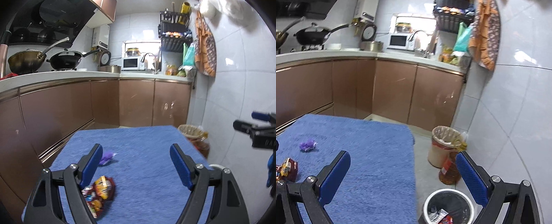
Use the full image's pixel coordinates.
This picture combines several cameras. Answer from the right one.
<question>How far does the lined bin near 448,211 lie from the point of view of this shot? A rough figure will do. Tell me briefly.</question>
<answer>I'd say 52 centimeters.</answer>
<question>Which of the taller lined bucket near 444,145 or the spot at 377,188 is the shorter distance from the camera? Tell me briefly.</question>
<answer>The spot at 377,188.</answer>
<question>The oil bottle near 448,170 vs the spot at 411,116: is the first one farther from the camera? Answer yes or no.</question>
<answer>No</answer>
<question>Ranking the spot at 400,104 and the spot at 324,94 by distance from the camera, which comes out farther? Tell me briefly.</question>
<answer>The farther one is the spot at 400,104.</answer>
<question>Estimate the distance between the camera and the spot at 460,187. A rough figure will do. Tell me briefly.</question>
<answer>74 centimeters.</answer>
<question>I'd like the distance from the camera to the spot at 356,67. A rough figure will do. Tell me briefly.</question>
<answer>97 centimeters from the camera.</answer>
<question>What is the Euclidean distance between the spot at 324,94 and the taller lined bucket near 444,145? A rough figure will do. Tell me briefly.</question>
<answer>Close to 92 centimeters.</answer>
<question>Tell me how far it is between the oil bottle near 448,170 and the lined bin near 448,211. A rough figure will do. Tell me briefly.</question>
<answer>32 centimeters or so.</answer>
